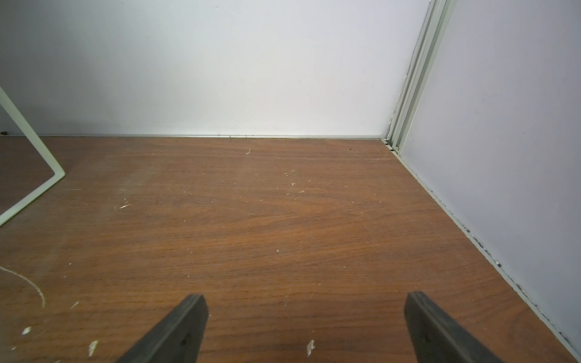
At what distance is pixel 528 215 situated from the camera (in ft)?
0.855

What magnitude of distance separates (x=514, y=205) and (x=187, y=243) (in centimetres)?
42.9

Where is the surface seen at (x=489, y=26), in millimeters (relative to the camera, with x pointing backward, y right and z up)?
(-298, 288, 211)

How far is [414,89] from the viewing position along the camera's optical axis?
1.434ft

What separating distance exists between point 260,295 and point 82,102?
49.9 centimetres

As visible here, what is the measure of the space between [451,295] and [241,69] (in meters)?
0.465

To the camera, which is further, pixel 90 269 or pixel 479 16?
pixel 479 16

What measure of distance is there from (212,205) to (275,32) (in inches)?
12.44

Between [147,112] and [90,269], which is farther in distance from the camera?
[147,112]

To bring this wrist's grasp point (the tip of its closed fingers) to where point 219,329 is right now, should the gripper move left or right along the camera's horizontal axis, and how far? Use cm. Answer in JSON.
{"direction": "left", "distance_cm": 6.6}

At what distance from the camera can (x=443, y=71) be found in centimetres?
37.6

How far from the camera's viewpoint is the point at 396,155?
0.466 meters

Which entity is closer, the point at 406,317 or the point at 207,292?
the point at 406,317

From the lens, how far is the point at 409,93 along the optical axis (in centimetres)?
44.7

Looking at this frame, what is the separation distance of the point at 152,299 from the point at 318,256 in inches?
6.84

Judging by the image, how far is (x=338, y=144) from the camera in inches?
19.30

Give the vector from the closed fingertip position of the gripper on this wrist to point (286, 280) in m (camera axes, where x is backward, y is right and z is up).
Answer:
(-0.122, -0.009, -0.050)

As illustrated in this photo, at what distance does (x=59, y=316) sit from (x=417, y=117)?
1.953ft

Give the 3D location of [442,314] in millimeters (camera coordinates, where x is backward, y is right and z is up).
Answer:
(-74, 54, -46)

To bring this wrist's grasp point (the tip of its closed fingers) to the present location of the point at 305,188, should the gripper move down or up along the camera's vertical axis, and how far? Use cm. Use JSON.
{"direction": "up", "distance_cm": 3.8}

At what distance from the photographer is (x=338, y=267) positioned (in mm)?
234

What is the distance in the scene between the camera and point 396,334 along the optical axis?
187mm

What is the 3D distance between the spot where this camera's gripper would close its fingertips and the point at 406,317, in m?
0.052

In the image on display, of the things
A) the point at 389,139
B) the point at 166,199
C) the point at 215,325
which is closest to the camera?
the point at 215,325

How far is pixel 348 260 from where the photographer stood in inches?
9.55

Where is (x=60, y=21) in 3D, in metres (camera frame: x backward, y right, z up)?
(-0.336, -0.386, 0.245)

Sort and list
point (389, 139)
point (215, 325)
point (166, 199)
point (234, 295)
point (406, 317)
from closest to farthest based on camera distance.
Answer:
point (406, 317), point (215, 325), point (234, 295), point (166, 199), point (389, 139)
